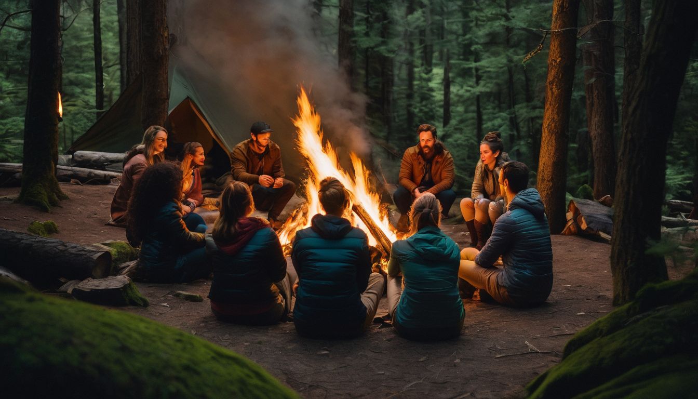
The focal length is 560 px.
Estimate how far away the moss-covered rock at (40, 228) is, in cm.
702.7
